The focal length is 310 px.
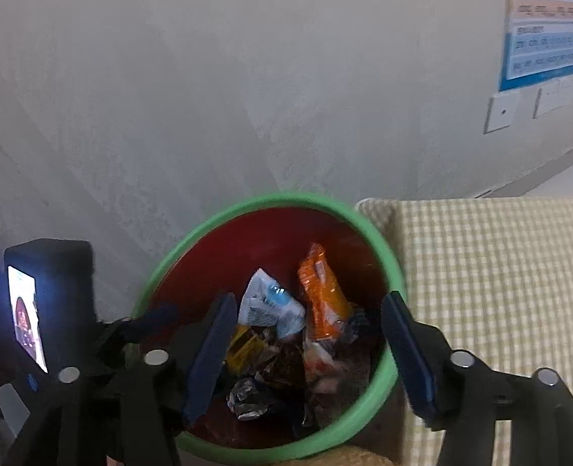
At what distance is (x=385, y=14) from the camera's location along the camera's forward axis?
31.6cm

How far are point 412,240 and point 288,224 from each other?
0.12 meters

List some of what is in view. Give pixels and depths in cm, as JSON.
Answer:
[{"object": "bed", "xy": [535, 310], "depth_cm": 19.3}]

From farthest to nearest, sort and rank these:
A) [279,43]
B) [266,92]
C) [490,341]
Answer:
[266,92] > [279,43] > [490,341]

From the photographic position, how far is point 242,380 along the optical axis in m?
0.37

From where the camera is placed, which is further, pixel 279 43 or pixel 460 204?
pixel 279 43

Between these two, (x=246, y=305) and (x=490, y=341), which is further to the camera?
(x=246, y=305)

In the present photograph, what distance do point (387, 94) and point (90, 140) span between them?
423 mm

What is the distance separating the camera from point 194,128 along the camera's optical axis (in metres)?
0.38

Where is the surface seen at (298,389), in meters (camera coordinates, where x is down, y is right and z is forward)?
(0.199, 0.013, 0.364)

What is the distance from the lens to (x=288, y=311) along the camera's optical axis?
0.36 metres

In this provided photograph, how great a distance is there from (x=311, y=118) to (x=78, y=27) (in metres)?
0.33

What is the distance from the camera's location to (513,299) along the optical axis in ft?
0.68

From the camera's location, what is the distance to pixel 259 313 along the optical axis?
366 millimetres

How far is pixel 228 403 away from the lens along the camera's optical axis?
13.79 inches

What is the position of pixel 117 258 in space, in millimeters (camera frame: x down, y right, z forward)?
(47, -308, 511)

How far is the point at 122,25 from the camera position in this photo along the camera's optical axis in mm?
253

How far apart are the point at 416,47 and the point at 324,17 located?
0.487 ft
